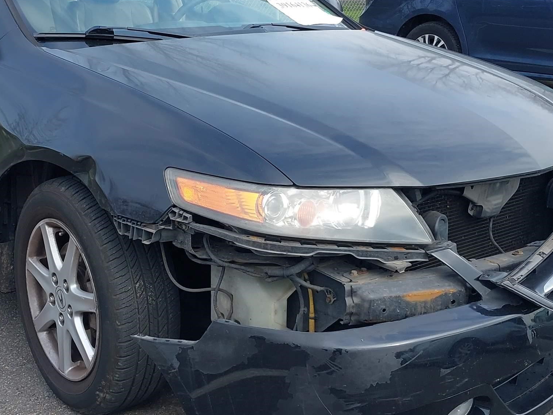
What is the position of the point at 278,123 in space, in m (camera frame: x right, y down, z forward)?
(0.01, -0.23, 2.28)

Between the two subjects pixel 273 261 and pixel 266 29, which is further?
pixel 266 29

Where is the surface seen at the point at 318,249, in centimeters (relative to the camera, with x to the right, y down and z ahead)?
(10, 10, 204)

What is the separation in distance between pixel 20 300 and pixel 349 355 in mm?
1403

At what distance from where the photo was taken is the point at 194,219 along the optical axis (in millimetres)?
2134

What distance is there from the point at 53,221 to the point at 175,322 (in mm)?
511

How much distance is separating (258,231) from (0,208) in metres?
1.21

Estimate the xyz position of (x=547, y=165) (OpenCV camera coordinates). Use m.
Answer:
(0.76, -0.12, 2.44)

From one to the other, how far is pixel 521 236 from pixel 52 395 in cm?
158

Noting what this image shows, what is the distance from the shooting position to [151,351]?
2.20m

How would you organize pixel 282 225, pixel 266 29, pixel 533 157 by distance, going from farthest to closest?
1. pixel 266 29
2. pixel 533 157
3. pixel 282 225

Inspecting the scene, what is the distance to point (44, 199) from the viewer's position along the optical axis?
8.37 feet

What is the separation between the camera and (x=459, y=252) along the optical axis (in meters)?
2.34

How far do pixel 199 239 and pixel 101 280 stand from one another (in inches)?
14.8

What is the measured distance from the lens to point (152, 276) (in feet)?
7.77

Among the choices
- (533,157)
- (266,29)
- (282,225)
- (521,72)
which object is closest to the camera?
(282,225)

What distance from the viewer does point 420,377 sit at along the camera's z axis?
78.2 inches

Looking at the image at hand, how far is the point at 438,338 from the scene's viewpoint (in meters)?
2.00

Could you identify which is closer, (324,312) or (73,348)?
(324,312)

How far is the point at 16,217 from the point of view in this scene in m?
2.90

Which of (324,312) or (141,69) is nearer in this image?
(324,312)

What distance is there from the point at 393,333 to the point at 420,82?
1.05 m

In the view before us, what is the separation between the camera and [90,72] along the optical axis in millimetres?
2543
